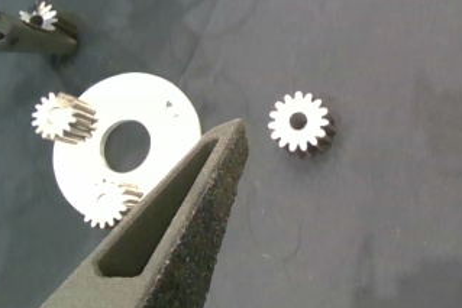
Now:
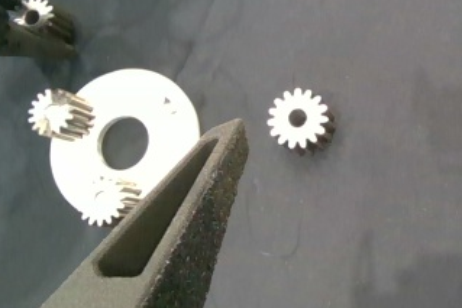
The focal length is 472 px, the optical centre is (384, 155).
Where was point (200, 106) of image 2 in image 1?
[202, 109]
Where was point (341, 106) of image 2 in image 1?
[341, 109]
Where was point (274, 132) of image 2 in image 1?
[275, 135]
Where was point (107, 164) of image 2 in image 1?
[110, 166]
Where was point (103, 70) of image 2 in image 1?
[106, 73]
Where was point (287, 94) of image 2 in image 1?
[288, 98]
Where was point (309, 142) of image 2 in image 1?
[309, 145]
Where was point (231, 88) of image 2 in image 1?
[232, 92]
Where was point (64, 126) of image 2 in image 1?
[67, 129]
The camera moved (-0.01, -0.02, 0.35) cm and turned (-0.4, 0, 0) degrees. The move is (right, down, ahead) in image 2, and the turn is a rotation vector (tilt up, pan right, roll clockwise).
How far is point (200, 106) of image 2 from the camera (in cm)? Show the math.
In image 1: (202, 109)
Lens distortion: small
With the camera's turn undone = (202, 109) rotated by (0.4, 0, 0) degrees = (202, 106)
Parallax in x = 202 - 200 = 2 px, too small to triangulate
Estimated depth ≈ 42.4 cm
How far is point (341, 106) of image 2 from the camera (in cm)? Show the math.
In image 1: (341, 109)
Lens distortion: small
With the camera's turn undone = (341, 109) rotated by (0.4, 0, 0) degrees = (341, 106)
Parallax in x = 341 - 341 = 0 px, too small to triangulate
Estimated depth ≈ 41.1 cm
